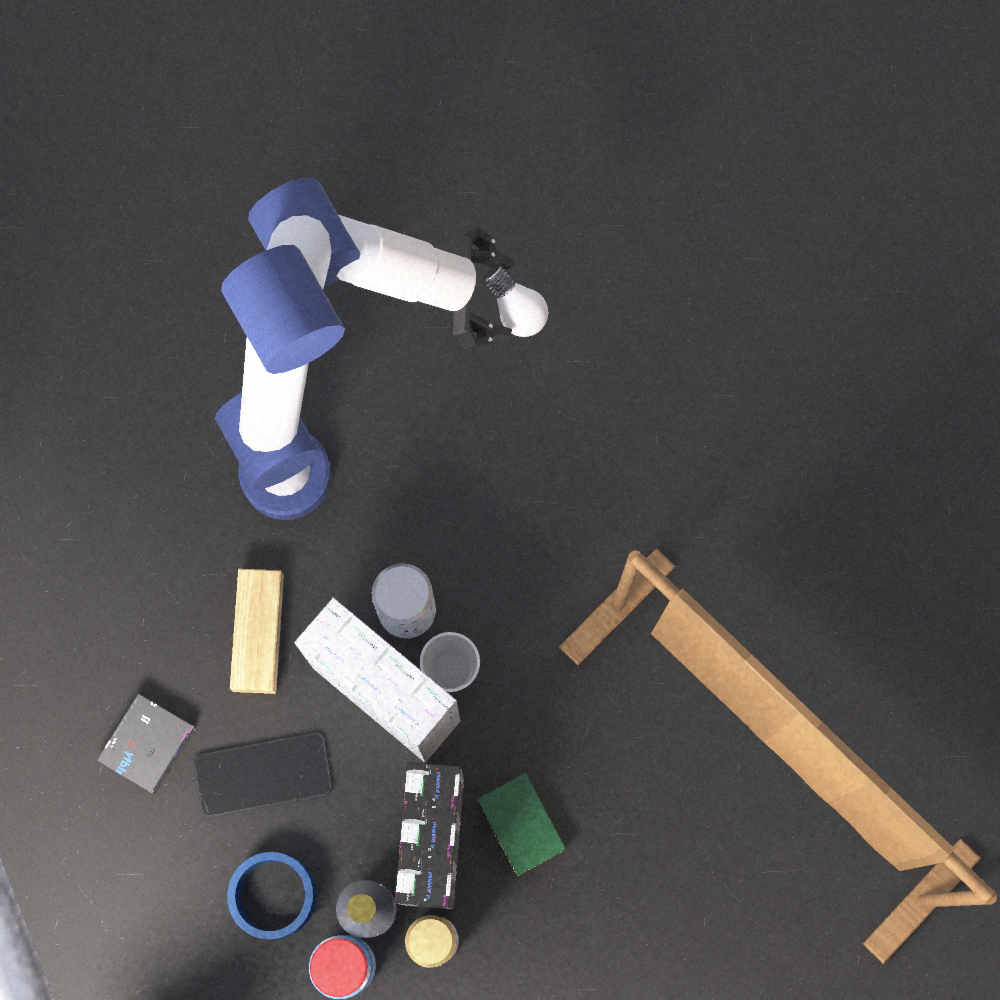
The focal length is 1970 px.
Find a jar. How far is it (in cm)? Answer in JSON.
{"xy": [342, 966], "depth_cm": 206.2}
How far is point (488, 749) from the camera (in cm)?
222.5
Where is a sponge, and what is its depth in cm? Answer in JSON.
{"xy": [521, 824], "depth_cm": 218.1}
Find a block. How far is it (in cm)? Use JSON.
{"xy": [257, 631], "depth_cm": 221.9}
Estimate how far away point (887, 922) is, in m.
2.173
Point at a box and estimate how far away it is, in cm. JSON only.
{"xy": [146, 744], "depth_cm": 219.8}
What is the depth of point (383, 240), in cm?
197.3
